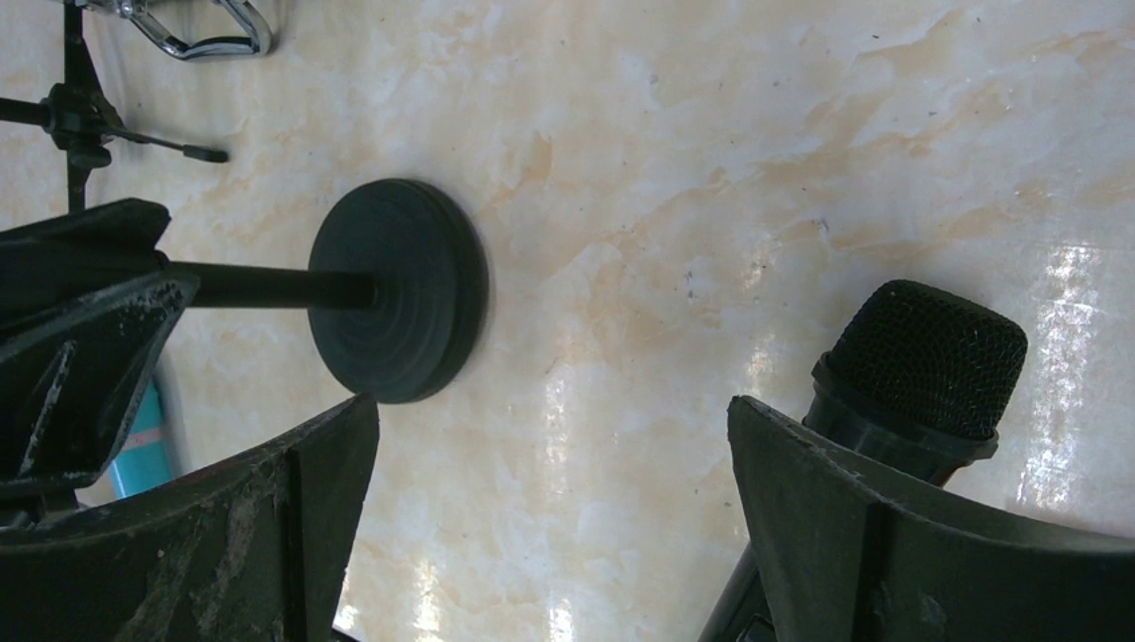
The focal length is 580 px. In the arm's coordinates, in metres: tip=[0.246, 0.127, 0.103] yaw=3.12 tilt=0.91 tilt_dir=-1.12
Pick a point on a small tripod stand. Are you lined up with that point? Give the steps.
Small tripod stand: at (76, 117)
Spot straight below the gripper: (674, 359)
Gap right in the picture: about -0.389 m
Gap up in the picture: about 0.133 m
Picture right, in the arm's axes = (cos(yaw), sin(yaw)) = (cos(3.12), sin(3.12)) = (-1.000, 0.022)
Picture up, in the arm's axes = (-sin(yaw), cos(yaw)) = (-0.022, -1.000)
Move = gap right * picture right + gap up * picture up = -0.389 * (-1.000, 0.022) + 0.133 * (-0.022, -1.000) = (0.386, -0.142) m
Target = tip + move = (0.246, 0.127) + (0.386, -0.142) = (0.632, -0.015) m
Length of the move = sqrt(0.386^2 + (-0.142)^2) = 0.411 m
Lined up (within 0.02 m)? 0.411 >= 0.02, so no
